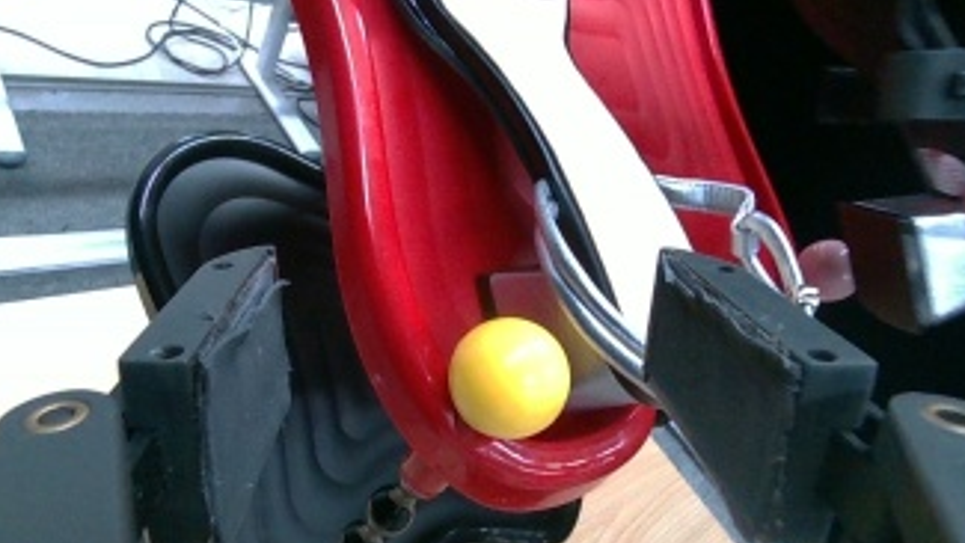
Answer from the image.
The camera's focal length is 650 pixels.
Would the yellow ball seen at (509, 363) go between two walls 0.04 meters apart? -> yes
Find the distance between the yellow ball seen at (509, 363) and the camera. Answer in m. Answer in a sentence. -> I'd estimate 0.158 meters.
